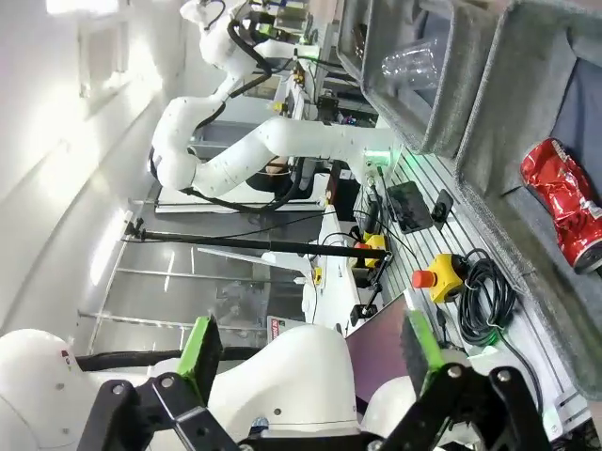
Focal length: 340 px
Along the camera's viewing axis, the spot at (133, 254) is 366 centimetres out.
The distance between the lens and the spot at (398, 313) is 77 centimetres.
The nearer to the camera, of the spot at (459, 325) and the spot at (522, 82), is the spot at (522, 82).
